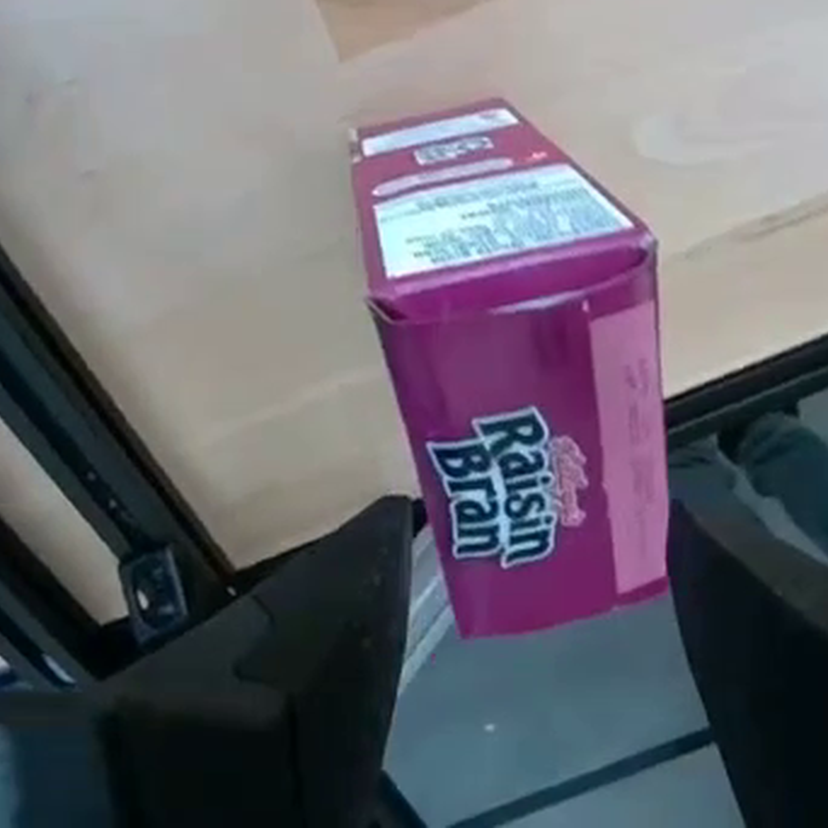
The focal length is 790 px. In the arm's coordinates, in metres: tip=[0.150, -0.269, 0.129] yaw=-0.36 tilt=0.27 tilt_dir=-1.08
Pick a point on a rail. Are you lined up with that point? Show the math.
Rail: pixel (15, 417)
Going straight down, the gripper lands at: (514, 449)
Offset right in the picture ≈ -0.121 m
Offset up in the picture ≈ -0.047 m (measured in the arm's xy plane; from this camera angle, the point appears above the landing spot)
Picture right, in the arm's axes = (cos(yaw), sin(yaw)) = (cos(-0.36), sin(-0.36)) = (0.936, -0.352)
Picture up, in the arm's axes = (-sin(yaw), cos(yaw)) = (0.352, 0.936)
Move = offset right * picture right + offset up * picture up = -0.121 * (0.936, -0.352) + (-0.047) * (0.352, 0.936) = (-0.130, -0.001) m
Target = tip + move = (0.150, -0.269) + (-0.130, -0.001) = (0.020, -0.270) m
Distance to move = sqrt((-0.130)^2 + (-0.001)^2) = 0.130 m
Lined up (within 0.02 m)? 0.130 >= 0.02, so no
